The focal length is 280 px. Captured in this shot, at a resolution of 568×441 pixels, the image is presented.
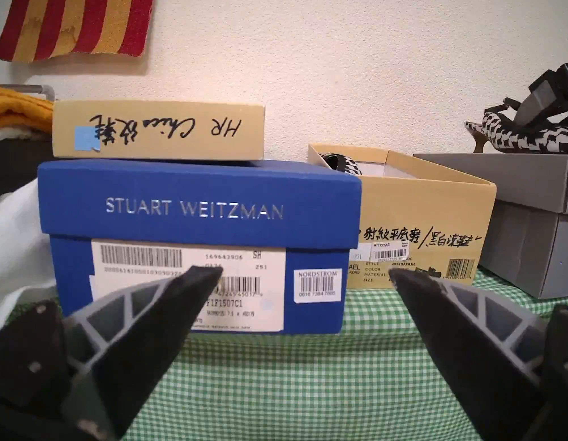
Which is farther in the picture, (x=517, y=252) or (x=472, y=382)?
(x=517, y=252)

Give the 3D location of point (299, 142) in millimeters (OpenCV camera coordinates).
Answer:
(26, -133, 466)

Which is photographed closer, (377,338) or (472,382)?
(472,382)

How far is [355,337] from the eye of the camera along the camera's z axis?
0.641ft

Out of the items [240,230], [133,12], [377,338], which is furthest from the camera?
[133,12]

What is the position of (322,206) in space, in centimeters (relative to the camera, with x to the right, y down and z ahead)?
(2.0, -0.7, 14.0)

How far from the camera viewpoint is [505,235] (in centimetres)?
22.7

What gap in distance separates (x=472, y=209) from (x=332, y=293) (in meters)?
0.12

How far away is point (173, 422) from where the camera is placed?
0.22 meters

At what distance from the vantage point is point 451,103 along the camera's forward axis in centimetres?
44.3

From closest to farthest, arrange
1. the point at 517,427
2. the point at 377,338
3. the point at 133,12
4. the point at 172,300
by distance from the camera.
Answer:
the point at 517,427 < the point at 172,300 < the point at 377,338 < the point at 133,12

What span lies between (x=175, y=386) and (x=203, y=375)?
0.087ft

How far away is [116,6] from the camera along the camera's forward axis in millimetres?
394

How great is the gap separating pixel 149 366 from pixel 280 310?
9.0 centimetres

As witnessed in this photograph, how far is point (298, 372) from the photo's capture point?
0.671ft

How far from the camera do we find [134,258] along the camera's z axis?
0.15 metres

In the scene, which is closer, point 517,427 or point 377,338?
point 517,427

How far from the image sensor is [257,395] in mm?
210

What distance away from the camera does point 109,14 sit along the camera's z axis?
397mm

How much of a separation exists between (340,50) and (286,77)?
0.10m

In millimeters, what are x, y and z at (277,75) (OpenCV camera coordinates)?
(-13, -239, 435)

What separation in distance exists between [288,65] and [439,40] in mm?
273

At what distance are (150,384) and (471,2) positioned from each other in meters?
0.66
